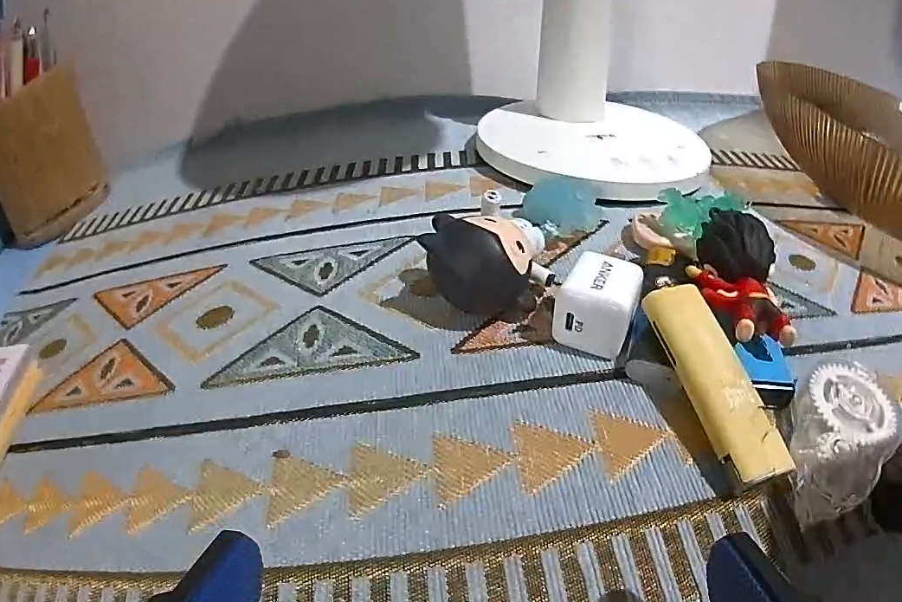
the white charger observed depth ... 18.1 cm.
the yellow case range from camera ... 15.4 cm.
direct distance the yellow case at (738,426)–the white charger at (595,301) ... 6.5 cm.
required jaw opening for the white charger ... 2.9 cm.
